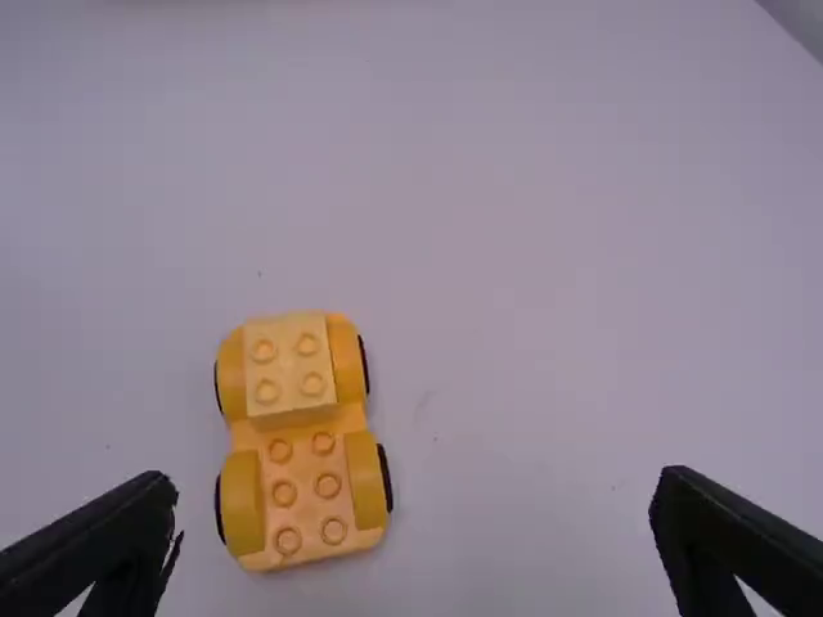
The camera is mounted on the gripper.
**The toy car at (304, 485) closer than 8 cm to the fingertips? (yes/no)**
no

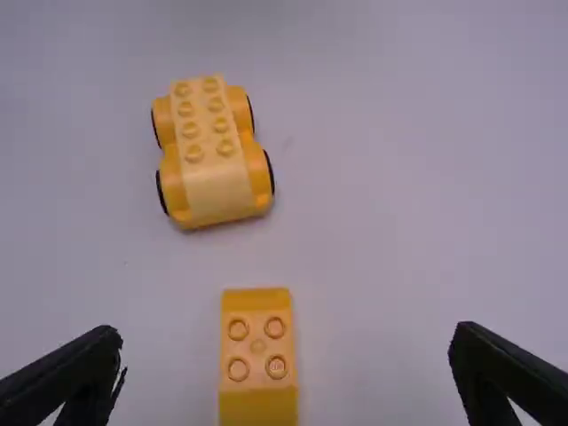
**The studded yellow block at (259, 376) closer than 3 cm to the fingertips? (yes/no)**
no

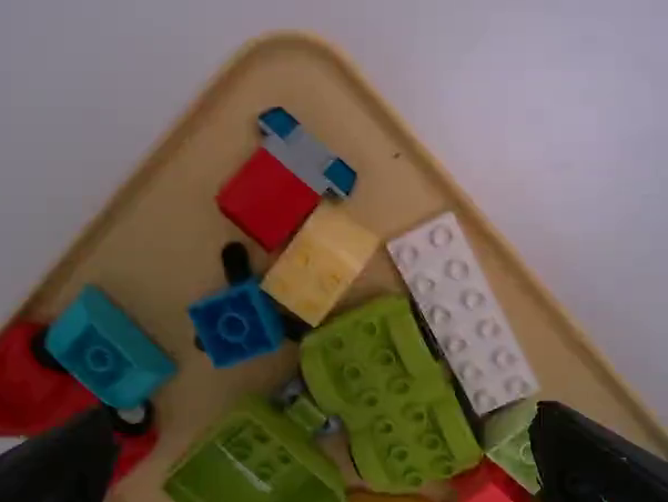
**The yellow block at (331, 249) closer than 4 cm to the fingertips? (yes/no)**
no

